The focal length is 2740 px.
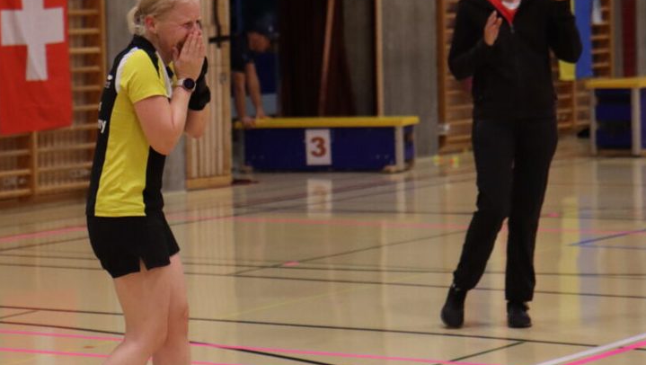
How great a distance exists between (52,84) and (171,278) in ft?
48.5

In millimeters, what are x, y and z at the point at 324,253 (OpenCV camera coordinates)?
(11, 452, 17353)

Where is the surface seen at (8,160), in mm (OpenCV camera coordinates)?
(-2616, -183, 22812)

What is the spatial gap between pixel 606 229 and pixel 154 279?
10.7m

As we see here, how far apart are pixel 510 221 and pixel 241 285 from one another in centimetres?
320

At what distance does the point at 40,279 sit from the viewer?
52.3ft

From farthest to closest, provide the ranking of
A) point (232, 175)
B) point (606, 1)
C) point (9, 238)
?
point (606, 1), point (232, 175), point (9, 238)

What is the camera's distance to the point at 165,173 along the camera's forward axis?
2457 centimetres

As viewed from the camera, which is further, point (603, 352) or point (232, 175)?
point (232, 175)

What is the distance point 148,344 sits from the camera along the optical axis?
26.9 feet

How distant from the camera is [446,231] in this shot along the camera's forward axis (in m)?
19.0

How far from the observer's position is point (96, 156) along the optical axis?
26.8 ft

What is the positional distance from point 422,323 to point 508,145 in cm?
117

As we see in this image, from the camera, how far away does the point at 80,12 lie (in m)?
23.6

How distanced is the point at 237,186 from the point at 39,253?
26.0 feet

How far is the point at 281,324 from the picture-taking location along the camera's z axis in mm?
12873

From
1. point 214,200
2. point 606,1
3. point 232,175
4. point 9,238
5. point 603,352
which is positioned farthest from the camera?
point 606,1

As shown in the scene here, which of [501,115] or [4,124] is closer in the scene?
[501,115]

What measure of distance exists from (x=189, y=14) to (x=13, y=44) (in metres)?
14.4

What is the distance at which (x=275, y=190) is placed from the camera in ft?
82.1

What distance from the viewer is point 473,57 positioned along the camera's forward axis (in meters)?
12.2

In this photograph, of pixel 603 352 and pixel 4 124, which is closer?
pixel 603 352

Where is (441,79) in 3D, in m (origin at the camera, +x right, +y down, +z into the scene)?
(1.36, -1.18, 31.49)
